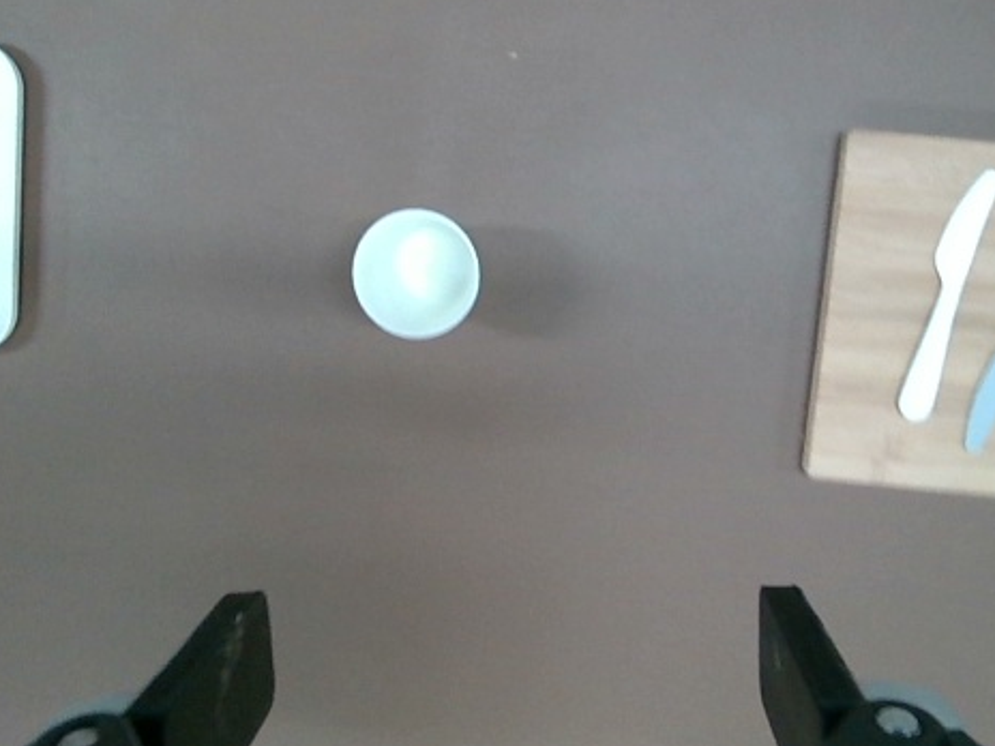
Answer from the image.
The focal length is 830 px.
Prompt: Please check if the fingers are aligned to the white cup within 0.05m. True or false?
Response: false

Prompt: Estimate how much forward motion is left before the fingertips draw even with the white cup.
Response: 0.38m

